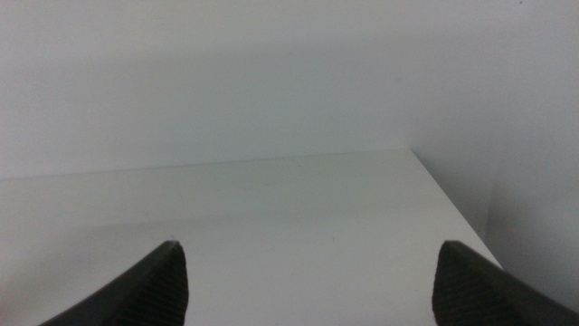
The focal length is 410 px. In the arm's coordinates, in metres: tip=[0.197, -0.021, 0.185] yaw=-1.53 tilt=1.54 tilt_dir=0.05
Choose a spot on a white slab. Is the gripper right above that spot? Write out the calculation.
White slab: at (312, 234)
Going straight down, the gripper lands: below the image
Gap right in the image ≈ 0.005 m
Gap up in the image ≈ 0.305 m
Image right, in the arm's axes = (cos(yaw), sin(yaw)) = (cos(-1.53), sin(-1.53)) = (0.041, -0.999)
Image up, in the arm's axes = (-sin(yaw), cos(yaw)) = (0.999, 0.041)
Move = gap right × image right + gap up × image up = 0.005 × (0.041, -0.999) + 0.305 × (0.999, 0.041) = (0.305, 0.008) m
Goal = tip + move = (0.197, -0.021) + (0.305, 0.008) = (0.502, -0.013) m
Length of the move = √(0.305² + 0.008²) = 0.305 m
Lined up (within 0.02 m)? 0.305 ≥ 0.02, so no
